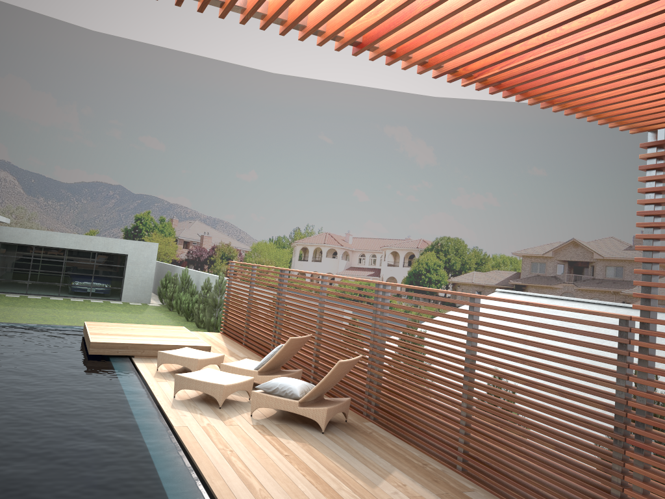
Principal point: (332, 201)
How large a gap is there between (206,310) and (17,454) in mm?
12807

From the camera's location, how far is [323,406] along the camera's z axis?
6669mm

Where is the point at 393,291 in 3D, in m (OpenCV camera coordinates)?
(0.76, 1.12, 7.11)

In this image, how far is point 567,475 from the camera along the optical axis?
4473mm

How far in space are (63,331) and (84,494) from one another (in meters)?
8.19

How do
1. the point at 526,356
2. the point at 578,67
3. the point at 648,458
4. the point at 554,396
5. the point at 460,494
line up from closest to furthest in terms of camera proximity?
1. the point at 578,67
2. the point at 648,458
3. the point at 460,494
4. the point at 554,396
5. the point at 526,356

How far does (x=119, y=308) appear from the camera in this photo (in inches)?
905

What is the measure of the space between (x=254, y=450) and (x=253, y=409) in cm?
121

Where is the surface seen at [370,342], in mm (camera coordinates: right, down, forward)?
(493, 1825, 7444)

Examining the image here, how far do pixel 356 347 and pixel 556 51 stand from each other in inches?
226

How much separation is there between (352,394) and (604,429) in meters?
3.98

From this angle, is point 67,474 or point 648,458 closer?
point 648,458

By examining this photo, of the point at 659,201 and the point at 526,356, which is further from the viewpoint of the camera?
the point at 526,356

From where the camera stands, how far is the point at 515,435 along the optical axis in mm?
5155

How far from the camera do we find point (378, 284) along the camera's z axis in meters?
7.54

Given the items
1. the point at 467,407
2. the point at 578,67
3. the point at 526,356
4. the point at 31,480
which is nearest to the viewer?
the point at 578,67

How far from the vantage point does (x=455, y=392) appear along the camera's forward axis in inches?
234

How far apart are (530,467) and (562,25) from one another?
3.81m

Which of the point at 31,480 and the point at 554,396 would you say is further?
the point at 554,396

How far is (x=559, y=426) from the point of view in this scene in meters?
4.60

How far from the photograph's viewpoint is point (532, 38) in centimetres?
293

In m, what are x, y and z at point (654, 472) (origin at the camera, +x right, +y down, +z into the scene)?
(2.19, 1.85, 3.91)

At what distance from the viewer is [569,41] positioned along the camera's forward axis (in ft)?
9.36
